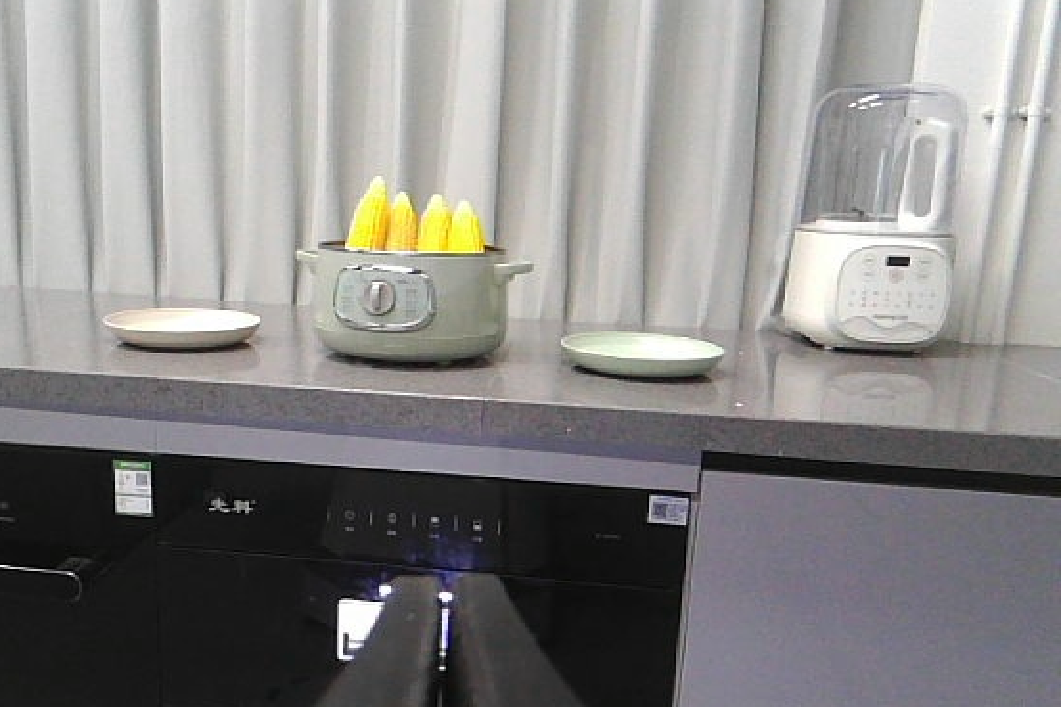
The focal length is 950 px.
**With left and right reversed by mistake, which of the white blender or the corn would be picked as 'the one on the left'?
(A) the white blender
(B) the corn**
(A) the white blender

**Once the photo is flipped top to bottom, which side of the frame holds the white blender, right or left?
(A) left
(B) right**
(B) right

